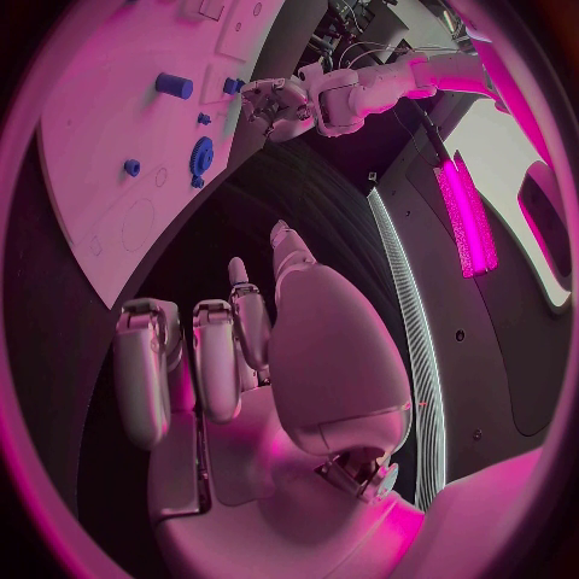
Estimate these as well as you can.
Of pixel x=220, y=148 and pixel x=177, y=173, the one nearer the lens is pixel x=177, y=173.
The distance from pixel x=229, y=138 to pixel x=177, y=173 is twenty centimetres.
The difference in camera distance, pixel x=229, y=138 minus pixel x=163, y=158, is seventeen centimetres.
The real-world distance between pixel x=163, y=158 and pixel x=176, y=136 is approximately three centimetres.
